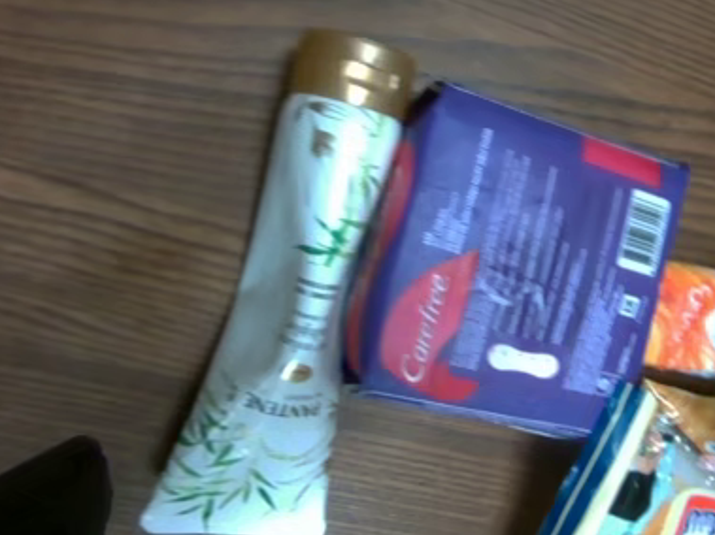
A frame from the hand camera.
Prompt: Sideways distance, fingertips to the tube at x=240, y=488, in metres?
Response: 0.072 metres left

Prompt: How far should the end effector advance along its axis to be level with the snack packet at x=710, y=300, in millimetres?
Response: 180 millimetres

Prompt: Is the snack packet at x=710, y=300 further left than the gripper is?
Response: no

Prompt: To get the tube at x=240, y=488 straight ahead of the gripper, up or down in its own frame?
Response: down

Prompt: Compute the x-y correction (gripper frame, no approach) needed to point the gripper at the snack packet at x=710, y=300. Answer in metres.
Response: 0.137 metres right, then 0.072 metres down

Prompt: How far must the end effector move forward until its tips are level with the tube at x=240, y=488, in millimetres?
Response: 110 millimetres

